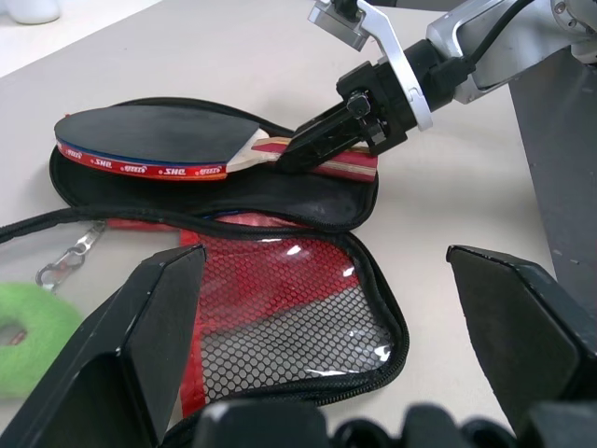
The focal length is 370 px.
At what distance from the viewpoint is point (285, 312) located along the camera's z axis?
0.207m

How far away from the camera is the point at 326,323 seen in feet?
0.672

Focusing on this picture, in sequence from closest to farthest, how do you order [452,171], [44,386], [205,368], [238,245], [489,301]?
[44,386] < [489,301] < [205,368] < [238,245] < [452,171]

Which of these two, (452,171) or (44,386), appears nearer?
(44,386)

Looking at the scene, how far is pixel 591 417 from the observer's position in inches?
1.92

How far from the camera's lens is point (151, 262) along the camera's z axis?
0.079 metres

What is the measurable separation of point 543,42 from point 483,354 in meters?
0.221

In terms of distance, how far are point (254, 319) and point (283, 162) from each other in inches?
4.95

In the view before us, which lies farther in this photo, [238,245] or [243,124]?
[243,124]

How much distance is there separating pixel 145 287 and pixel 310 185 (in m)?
0.216

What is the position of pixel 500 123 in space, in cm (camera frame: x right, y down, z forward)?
(20.1, -10.1, 36.0)

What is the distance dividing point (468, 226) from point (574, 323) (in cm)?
21.5

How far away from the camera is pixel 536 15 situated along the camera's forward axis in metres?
0.213

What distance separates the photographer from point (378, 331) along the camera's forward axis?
0.202 meters

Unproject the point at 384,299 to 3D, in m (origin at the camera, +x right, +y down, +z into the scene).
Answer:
(0.050, 0.043, 0.212)

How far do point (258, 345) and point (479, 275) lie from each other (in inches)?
5.13

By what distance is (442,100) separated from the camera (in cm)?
23.8

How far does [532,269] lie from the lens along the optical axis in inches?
2.93

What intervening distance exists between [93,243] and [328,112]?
186 mm

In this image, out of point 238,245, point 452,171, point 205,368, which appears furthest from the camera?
point 452,171

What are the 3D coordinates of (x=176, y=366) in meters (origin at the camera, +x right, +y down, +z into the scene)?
(-0.026, 0.030, 0.077)

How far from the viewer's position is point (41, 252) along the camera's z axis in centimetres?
23.7

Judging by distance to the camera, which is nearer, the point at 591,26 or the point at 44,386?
the point at 44,386
